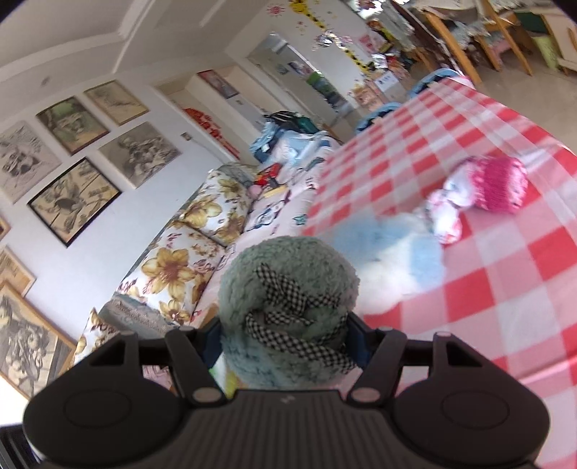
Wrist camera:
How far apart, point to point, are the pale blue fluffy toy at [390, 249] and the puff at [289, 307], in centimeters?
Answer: Roughly 19.2 cm.
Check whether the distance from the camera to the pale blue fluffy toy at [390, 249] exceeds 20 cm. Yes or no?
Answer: yes
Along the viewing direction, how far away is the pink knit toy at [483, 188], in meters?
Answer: It's 0.237 m away.
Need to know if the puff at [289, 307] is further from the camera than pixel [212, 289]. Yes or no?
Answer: no
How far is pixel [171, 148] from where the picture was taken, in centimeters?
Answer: It's about 186.4 cm away.
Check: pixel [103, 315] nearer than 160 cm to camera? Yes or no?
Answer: yes
